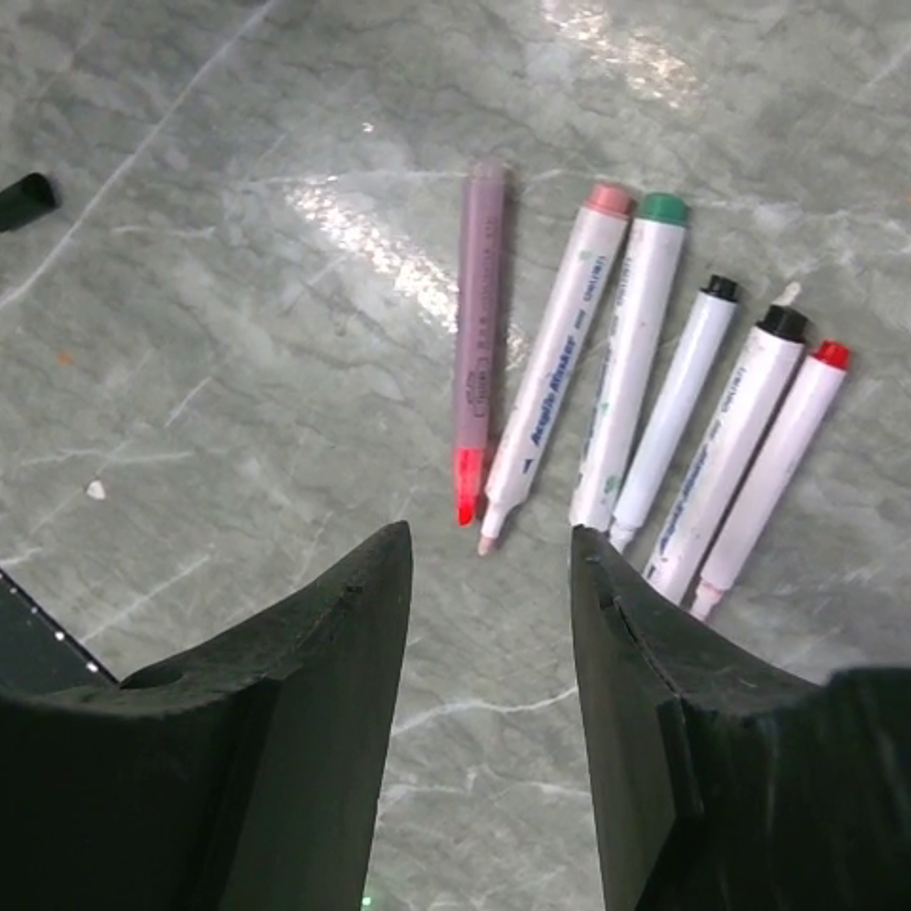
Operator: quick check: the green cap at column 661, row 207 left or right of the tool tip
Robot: right
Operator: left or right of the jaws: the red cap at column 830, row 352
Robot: right
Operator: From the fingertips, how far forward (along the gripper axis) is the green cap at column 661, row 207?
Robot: about 0.084 m
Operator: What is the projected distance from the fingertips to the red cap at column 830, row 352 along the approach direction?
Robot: about 0.054 m
